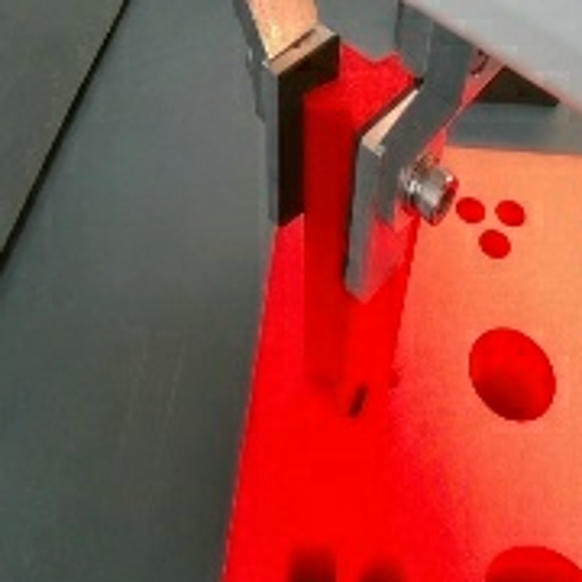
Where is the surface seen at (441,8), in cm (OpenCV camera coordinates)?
(2.2, -3.1, 7.6)

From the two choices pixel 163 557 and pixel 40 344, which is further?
pixel 40 344

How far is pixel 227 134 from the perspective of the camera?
1.232 feet

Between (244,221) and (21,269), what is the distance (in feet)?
0.46

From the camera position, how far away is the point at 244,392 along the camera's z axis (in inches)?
10.45

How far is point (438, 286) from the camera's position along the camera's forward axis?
0.23 metres

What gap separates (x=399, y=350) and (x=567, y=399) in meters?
0.07

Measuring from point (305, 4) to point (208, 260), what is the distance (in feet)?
0.63

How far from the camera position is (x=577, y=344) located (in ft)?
0.70

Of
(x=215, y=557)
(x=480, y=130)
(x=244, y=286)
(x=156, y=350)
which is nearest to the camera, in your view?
(x=215, y=557)

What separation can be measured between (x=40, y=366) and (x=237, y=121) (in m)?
0.19

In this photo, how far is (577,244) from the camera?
24.2cm

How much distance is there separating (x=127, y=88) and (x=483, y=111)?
0.28 meters

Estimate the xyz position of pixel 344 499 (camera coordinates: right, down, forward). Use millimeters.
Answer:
(20, 58, 183)

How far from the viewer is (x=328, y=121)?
0.13m

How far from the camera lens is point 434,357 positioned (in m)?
0.21

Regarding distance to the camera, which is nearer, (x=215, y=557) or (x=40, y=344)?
(x=215, y=557)

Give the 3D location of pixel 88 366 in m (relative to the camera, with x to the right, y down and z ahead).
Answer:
(-0.111, 0.032, 0.278)

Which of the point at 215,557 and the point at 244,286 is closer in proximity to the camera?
the point at 215,557

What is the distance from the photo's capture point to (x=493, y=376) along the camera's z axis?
0.23 meters

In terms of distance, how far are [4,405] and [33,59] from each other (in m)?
0.21

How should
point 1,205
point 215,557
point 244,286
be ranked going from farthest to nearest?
point 1,205 → point 244,286 → point 215,557

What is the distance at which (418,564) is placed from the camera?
0.17 meters
